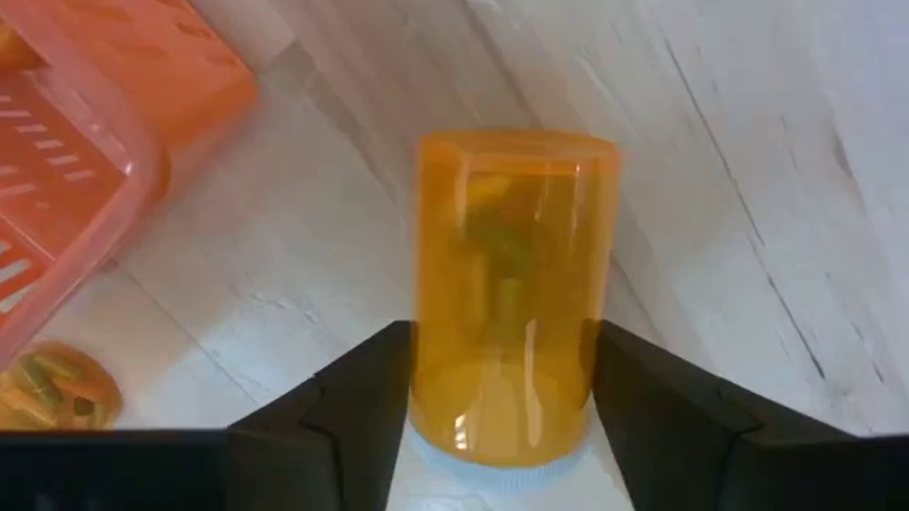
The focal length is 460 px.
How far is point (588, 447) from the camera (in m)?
0.143
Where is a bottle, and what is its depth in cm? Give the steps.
Location: (514, 290)
Opposite edges: (416, 295), (602, 301)
Span in the image = √((602 − 416)² + (301 − 295)²) = 186 px
Real span ≈ 3.9 cm
Depth = focal length × real span / span in the image = 460 × 3.9 / 186 = 9.6 cm
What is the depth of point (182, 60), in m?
0.078
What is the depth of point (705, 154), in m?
0.103
